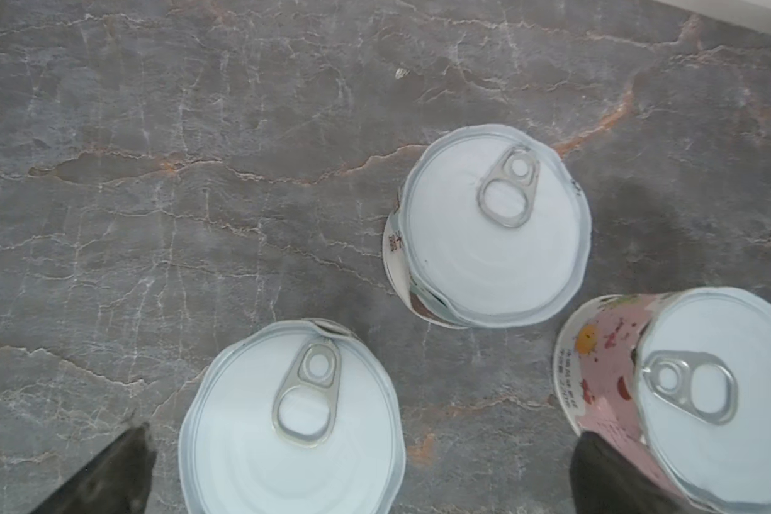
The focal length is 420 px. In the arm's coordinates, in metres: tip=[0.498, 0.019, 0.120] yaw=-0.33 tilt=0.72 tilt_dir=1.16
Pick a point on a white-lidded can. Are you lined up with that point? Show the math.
White-lidded can: pixel (486, 231)
Going straight down, the gripper lands at: (344, 406)
Gap right in the picture ≈ 0.056 m
Gap up in the picture ≈ 0.057 m
Picture right, in the arm's axes = (cos(yaw), sin(yaw)) = (cos(-0.33), sin(-0.33)) = (0.946, -0.324)
Picture up, in the arm's axes = (-sin(yaw), cos(yaw)) = (0.324, 0.946)
Move = gap right * picture right + gap up * picture up = 0.056 * (0.946, -0.324) + 0.057 * (0.324, 0.946) = (0.071, 0.036) m
New position = tip + move = (0.498, 0.019) + (0.071, 0.036) = (0.569, 0.055) m
Length of the move = sqrt(0.071^2 + 0.036^2) = 0.080 m
Lined up (within 0.02 m)? 0.080 >= 0.02, so no
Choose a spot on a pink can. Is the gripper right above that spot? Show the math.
Pink can: pixel (692, 375)
Going straight down, the gripper lands at: (344, 406)
Gap right in the picture ≈ 0.129 m
Gap up in the picture ≈ 0.007 m
Picture right, in the arm's axes = (cos(yaw), sin(yaw)) = (cos(-0.33), sin(-0.33)) = (0.946, -0.324)
Picture up, in the arm's axes = (-sin(yaw), cos(yaw)) = (0.324, 0.946)
Move = gap right * picture right + gap up * picture up = 0.129 * (0.946, -0.324) + 0.007 * (0.324, 0.946) = (0.124, -0.035) m
New position = tip + move = (0.498, 0.019) + (0.124, -0.035) = (0.622, -0.016) m
Length of the move = sqrt(0.124^2 + (-0.035)^2) = 0.129 m
Lined up (within 0.02 m)? 0.129 >= 0.02, so no
